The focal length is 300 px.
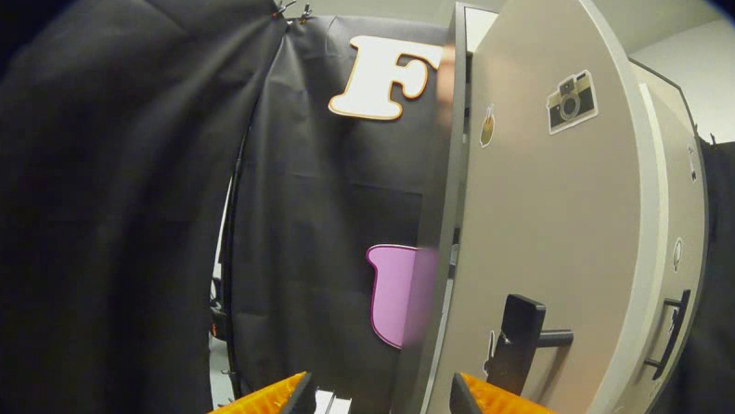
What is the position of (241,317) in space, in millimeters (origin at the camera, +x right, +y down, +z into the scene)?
(-301, 283, 606)

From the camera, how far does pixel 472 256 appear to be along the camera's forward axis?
0.944 feet

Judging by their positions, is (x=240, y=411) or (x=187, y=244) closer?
(x=240, y=411)

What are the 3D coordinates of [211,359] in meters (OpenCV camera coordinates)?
(-0.408, 0.417, 0.582)

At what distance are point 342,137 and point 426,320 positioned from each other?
1.696ft

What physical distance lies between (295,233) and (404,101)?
1.442ft

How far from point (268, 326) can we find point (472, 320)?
53.3 centimetres

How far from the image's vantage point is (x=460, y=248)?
0.320 metres

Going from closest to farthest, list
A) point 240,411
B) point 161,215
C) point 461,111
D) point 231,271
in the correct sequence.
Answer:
point 240,411 < point 461,111 < point 161,215 < point 231,271

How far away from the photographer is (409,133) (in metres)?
0.674

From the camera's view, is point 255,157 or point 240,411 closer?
point 240,411

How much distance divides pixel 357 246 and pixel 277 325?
292mm

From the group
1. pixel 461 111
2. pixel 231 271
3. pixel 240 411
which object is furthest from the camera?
pixel 231 271

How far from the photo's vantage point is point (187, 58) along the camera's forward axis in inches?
16.89

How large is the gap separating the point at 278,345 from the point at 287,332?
0.151 feet

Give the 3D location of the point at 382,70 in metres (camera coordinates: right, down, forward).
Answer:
(0.033, -0.401, 0.688)

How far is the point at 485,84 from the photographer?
1.033 feet

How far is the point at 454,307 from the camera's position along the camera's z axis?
0.305 m

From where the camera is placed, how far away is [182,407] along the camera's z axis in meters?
0.444

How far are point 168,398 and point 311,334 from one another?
418mm

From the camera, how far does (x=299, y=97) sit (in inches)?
27.65

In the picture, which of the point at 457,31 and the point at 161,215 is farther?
the point at 161,215

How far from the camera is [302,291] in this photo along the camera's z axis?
65.7 centimetres
